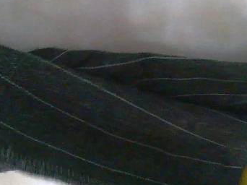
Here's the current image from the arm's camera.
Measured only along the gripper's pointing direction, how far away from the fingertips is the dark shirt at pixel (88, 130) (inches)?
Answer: 0.4 inches
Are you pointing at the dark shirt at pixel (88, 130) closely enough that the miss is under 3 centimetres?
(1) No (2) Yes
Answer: 2
